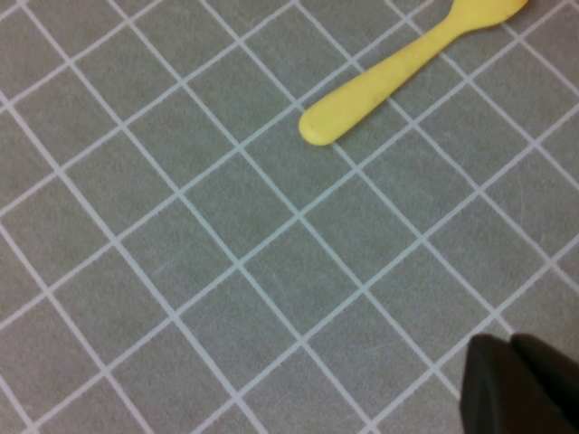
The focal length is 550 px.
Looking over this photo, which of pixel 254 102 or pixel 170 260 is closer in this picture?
pixel 170 260

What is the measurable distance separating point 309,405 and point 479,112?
0.173m

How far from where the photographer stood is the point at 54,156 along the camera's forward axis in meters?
0.285

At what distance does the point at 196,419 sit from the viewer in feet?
0.827

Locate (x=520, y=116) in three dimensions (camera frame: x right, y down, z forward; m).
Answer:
(0.122, -0.059, 0.290)

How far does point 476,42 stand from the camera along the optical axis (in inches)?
11.87

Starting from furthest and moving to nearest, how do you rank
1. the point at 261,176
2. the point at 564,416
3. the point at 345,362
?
1. the point at 261,176
2. the point at 345,362
3. the point at 564,416

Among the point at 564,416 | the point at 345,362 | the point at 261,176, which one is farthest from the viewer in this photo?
the point at 261,176

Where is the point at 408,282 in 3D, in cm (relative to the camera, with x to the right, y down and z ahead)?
(5.9, 2.6, 26.8)

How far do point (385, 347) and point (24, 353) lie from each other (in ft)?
0.557

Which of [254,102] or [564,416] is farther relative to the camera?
[254,102]

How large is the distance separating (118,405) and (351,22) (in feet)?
0.760

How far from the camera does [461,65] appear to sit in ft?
0.977

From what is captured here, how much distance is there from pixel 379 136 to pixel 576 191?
102mm

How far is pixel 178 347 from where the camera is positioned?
0.260 m

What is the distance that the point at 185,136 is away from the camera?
288 mm

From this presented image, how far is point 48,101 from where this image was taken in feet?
0.963

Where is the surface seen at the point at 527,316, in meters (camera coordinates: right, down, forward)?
(0.114, 0.041, 0.263)

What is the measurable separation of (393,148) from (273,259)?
86mm

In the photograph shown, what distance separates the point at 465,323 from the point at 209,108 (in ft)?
0.556

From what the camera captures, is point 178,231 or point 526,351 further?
point 178,231

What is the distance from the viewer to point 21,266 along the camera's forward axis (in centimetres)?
27.1

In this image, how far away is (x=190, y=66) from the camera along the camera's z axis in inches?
11.76
